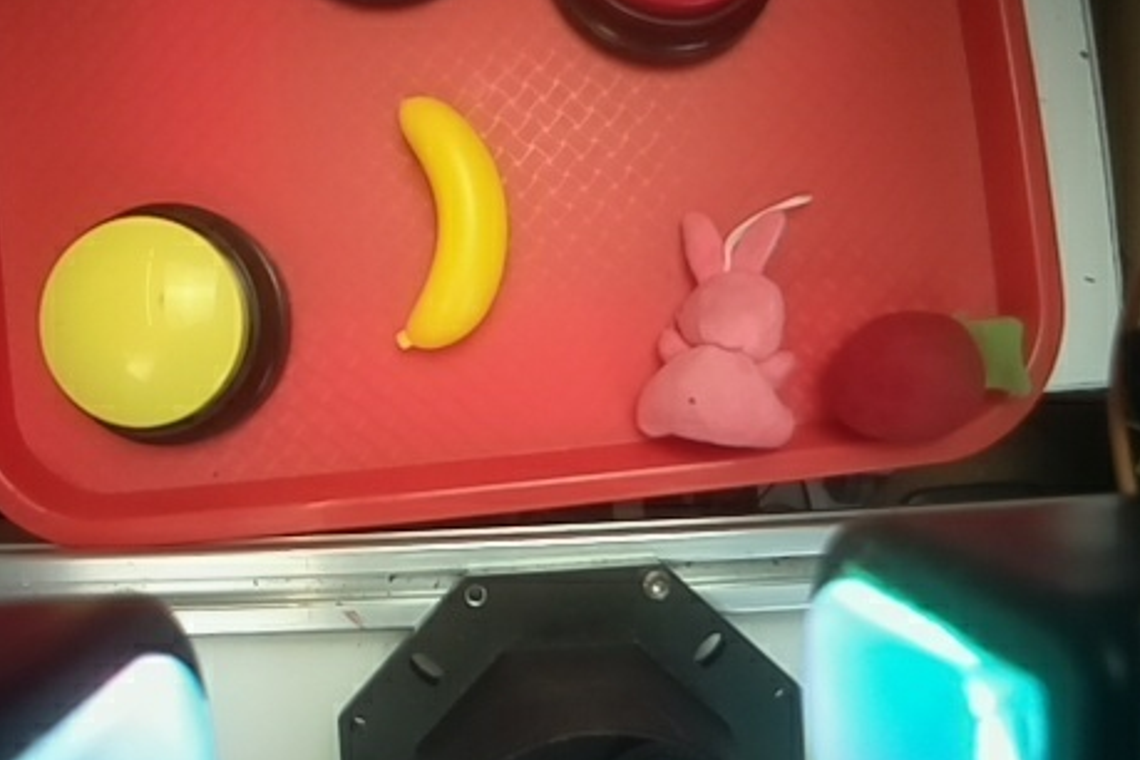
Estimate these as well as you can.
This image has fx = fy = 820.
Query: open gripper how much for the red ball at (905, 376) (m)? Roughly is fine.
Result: 0.06
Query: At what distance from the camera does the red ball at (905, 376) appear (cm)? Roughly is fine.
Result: 27
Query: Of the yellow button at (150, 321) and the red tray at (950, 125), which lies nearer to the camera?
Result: yellow button
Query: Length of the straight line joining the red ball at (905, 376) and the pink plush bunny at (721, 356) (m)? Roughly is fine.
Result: 0.06
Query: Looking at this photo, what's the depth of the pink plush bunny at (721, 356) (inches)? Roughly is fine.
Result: 11
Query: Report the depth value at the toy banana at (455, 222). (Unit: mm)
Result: 278
